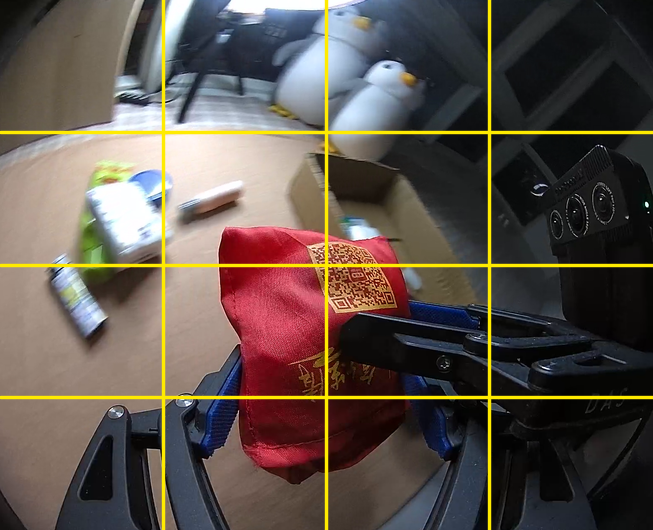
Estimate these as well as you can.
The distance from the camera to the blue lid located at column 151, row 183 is 21.1 centimeters.
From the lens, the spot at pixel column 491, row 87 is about 62.9 centimeters away.
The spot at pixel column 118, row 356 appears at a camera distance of 13.7 centimeters.
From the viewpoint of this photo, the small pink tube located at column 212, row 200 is 23.6 centimeters away.
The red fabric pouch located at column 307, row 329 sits 9.6 centimeters from the camera.
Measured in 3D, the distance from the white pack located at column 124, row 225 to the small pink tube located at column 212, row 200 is 10.0 centimeters.
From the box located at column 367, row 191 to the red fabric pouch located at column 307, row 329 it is 32.1 centimeters.
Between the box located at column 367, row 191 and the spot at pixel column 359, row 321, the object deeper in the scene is the box located at column 367, row 191.
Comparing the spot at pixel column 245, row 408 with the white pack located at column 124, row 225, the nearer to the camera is the spot at pixel column 245, row 408.
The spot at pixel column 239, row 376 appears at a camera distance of 9.3 centimeters.
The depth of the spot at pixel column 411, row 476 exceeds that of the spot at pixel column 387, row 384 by 8.5 centimeters.
